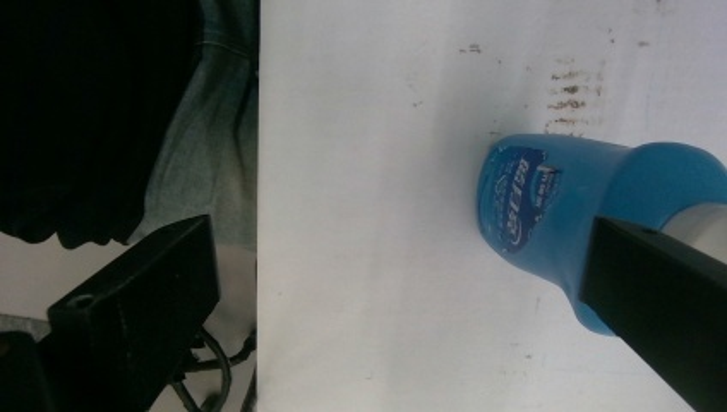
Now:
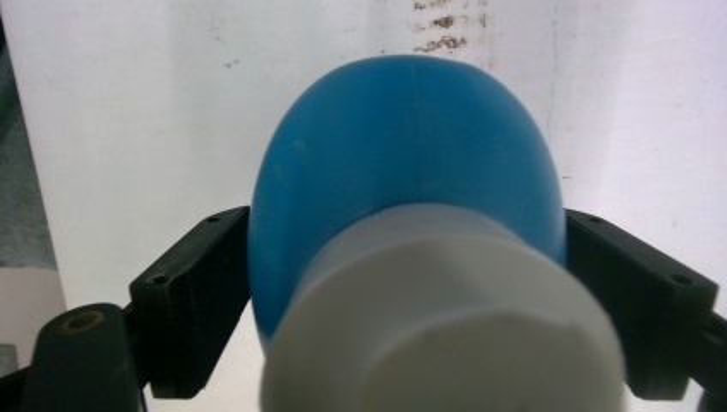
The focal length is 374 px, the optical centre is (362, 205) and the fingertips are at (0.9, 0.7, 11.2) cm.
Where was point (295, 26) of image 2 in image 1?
[467, 83]
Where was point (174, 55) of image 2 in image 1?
[377, 94]
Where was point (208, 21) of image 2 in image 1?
[405, 73]
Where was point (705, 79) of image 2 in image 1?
out of view
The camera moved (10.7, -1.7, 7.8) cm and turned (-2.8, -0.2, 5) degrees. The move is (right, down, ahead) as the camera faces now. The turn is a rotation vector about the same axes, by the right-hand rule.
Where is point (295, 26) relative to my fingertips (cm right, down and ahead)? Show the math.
In image 1: (467, 83)
Lens distortion: small
Corrected for the turn = (467, 83) rotated by (2.8, 0.2, -5) degrees = (458, 53)
Shift in x = 458 − 295 = 163 px
Pixels from centre = 458 − 362 = 96 px
Depth = (focal length × move right − pixels from centre × move ahead) / shift = (374 × 10.7 − 96 × 7.8) / 163 = (4001.8 − 748.8) / 163 = 3253 / 163 = 20.0 cm
Right of the camera = (x − centre x) × depth / focal length = (295 − 362) × 20.0 / 374 = -3.6 cm
Down from the camera = (y − centre y) × depth / focal length = (26 − 205) × 20.0 / 374 = -9.6 cm
Offset = (right, down, depth) − fingertips = (-3.6, -9.6, 20.0) − (0.9, 0.7, 11.2) = (-4.5, -10.3, 8.8) cm
Would the fingertips close on that exact spot? no
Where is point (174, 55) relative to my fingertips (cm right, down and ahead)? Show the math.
In image 1: (377, 94)
Lens distortion: small
Corrected for the turn = (377, 94) rotated by (2.8, 0.2, -5) degrees = (368, 73)
Shift in x = 368 − 174 = 194 px
Pixels from centre = 368 − 362 = 6 px
Depth = (focal length × move right − pixels from centre × move ahead) / shift = (374 × 10.7 − 6 × 7.8) / 194 = (4001.8 − 46.8) / 194 = 3955 / 194 = 20.4 cm
Right of the camera = (x − centre x) × depth / focal length = (174 − 362) × 20.4 / 374 = -10.3 cm
Down from the camera = (y − centre y) × depth / focal length = (55 − 205) × 20.4 / 374 = -8.2 cm
Offset = (right, down, depth) − fingertips = (-10.3, -8.2, 20.4) − (0.9, 0.7, 11.2) = (-11.2, -8.9, 9.2) cm
Would the fingertips close on that exact spot? no
